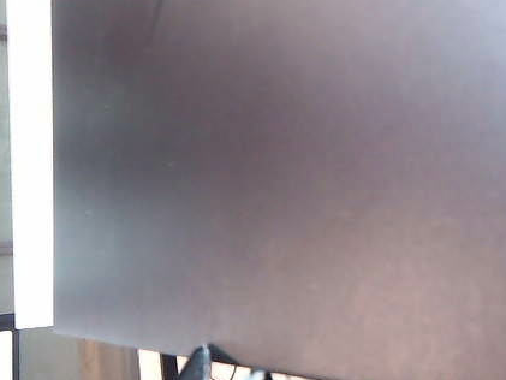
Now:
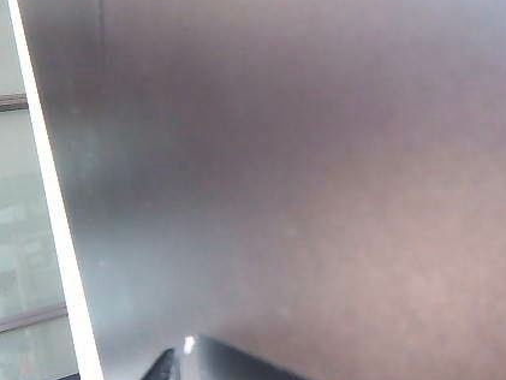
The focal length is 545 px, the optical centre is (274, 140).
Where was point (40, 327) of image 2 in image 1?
out of view
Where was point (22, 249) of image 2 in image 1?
out of view
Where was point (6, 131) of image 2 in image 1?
out of view
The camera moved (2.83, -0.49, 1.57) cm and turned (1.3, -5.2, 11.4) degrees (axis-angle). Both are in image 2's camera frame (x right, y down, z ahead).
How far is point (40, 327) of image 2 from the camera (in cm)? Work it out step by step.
In image 1: out of view, so can't triangulate
Estimated depth: about 196.4 cm
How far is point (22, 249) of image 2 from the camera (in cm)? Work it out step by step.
In image 1: out of view, so can't triangulate
Estimated depth: about 202.1 cm
